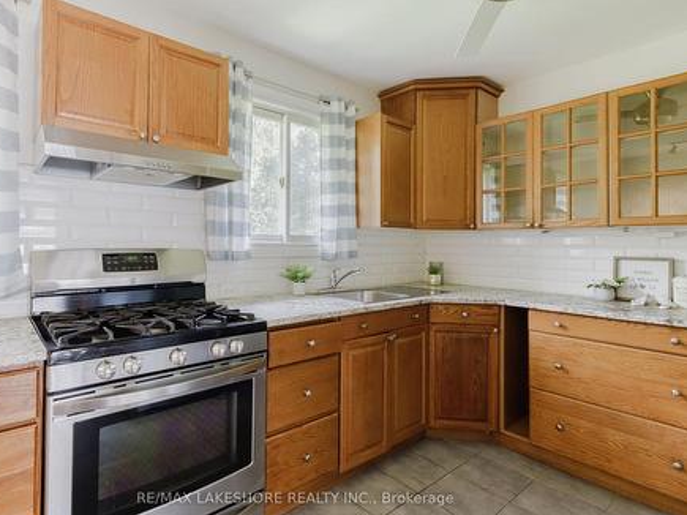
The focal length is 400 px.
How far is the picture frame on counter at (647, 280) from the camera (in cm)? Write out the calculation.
Endpoints: (612, 275), (674, 275)
True size ≈ 37.4 cm
Apparent size = 674 - 612 = 62 px
Distance from the camera = focal length × true size / apparent size = 400 × 37.4 / 62 = 241.3 cm
